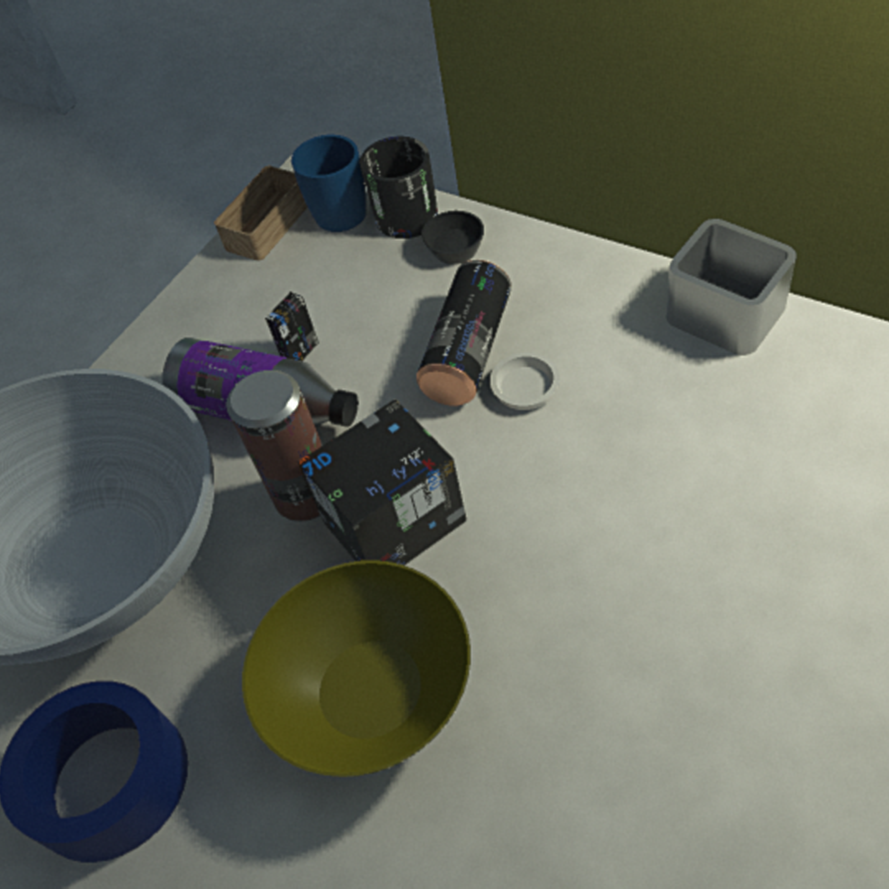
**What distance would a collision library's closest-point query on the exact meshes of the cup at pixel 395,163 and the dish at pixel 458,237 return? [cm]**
1

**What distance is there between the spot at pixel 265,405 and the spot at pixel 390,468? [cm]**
10

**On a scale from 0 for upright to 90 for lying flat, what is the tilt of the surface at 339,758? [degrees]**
44

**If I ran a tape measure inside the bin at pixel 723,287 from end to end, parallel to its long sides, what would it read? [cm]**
8

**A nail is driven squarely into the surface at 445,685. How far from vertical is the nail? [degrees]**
46

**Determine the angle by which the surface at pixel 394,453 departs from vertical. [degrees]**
90

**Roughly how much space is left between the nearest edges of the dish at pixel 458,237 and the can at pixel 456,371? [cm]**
3

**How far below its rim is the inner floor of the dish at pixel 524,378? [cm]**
1

